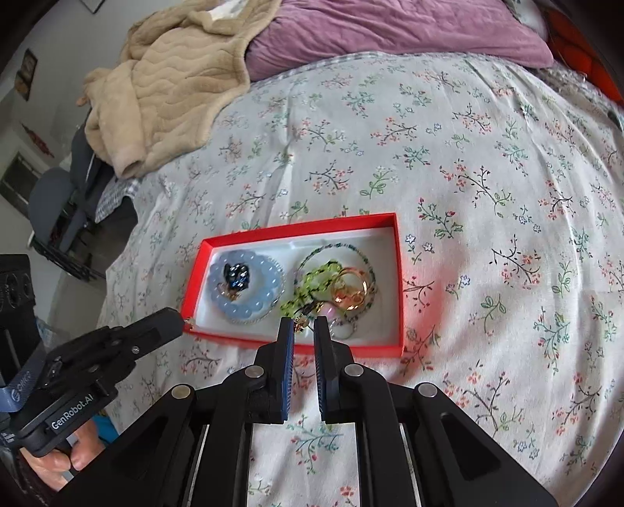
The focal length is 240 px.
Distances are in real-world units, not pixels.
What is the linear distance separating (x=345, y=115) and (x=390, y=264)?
0.795ft

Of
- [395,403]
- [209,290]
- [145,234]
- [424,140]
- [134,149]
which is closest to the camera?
[395,403]

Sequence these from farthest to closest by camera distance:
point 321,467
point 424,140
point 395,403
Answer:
point 424,140 → point 321,467 → point 395,403

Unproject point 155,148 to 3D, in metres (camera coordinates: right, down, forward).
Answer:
(-0.409, -0.316, 0.504)

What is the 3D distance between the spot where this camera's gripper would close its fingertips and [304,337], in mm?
35

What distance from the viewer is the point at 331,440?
15.2 centimetres

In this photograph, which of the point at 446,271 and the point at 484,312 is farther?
the point at 446,271

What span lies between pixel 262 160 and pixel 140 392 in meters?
0.38

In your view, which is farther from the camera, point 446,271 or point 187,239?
point 187,239

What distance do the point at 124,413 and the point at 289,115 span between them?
0.53 m

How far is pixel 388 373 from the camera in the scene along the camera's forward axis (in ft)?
0.53

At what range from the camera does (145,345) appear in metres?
0.11

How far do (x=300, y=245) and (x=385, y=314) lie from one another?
8.8 centimetres

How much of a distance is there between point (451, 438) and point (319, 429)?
0.14 m

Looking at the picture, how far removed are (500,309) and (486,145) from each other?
188 mm

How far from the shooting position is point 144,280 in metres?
0.35

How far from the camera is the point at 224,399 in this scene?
0.06m

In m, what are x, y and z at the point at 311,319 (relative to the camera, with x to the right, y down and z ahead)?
(0.004, 0.038, 0.162)

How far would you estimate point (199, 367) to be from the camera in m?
0.22

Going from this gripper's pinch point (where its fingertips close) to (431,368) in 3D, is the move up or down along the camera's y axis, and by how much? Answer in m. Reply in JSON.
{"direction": "down", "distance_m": 0.038}

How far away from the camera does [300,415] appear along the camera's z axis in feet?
0.55

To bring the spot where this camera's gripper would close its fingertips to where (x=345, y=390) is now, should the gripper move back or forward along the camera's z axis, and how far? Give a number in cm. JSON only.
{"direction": "back", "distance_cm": 5.8}

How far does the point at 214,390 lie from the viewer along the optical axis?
71mm

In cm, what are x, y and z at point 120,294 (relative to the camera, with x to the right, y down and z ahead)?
(-37.3, 6.0, 37.7)

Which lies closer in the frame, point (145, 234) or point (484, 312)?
point (484, 312)

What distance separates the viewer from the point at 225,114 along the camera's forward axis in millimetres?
412

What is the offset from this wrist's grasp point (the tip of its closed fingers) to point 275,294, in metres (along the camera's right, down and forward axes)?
(-0.025, -0.013, 0.058)
